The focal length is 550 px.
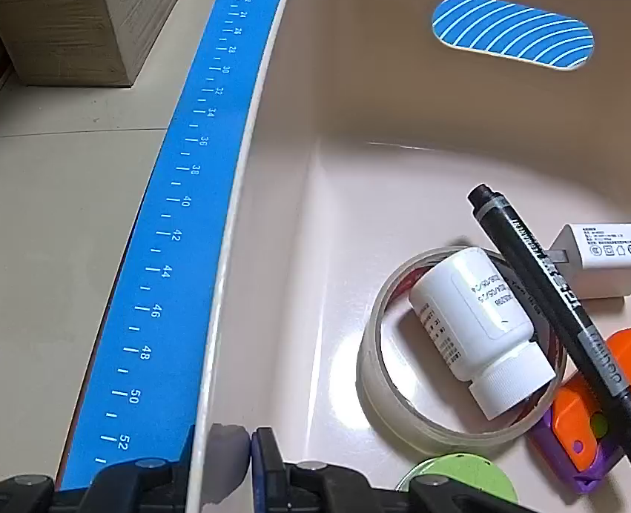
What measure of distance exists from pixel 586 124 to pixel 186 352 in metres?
0.231

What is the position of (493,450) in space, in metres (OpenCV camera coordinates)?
(0.071, 0.073, 0.199)

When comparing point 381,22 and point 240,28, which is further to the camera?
point 240,28

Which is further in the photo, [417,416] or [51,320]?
[51,320]

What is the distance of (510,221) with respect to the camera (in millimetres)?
217

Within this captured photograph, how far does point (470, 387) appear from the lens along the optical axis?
0.655 ft

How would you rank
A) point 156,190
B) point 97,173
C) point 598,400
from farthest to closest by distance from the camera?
point 97,173 → point 156,190 → point 598,400

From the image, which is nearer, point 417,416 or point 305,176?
point 417,416

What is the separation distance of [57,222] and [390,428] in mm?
740

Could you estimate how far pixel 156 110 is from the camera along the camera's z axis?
0.926m

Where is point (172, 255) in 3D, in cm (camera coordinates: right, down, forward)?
(-6.5, -0.1, 24.6)

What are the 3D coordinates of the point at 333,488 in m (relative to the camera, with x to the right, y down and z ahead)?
(0.004, 0.040, 0.089)

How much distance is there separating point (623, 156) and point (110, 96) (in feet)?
2.960

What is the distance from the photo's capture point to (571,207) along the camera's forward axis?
0.275 metres

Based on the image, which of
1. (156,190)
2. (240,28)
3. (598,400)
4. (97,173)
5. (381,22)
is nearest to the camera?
(598,400)

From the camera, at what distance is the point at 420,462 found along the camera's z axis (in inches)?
7.91

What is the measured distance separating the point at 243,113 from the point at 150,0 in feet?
2.706

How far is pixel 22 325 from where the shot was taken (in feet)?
2.308

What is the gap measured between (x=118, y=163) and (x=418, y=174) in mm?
702

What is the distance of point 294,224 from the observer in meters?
0.229

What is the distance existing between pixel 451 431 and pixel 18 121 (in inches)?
38.90

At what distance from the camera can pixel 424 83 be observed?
0.260 metres

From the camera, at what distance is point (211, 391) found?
92mm
